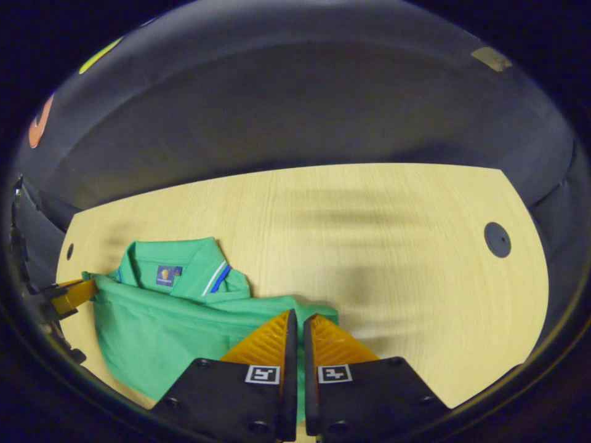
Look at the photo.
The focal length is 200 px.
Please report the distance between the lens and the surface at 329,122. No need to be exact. 20 cm.
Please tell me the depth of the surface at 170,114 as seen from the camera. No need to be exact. 17 cm.
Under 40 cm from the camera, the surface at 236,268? Yep.
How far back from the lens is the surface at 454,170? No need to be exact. 22 cm.
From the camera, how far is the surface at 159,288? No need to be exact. 18 cm.
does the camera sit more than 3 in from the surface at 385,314 Yep.
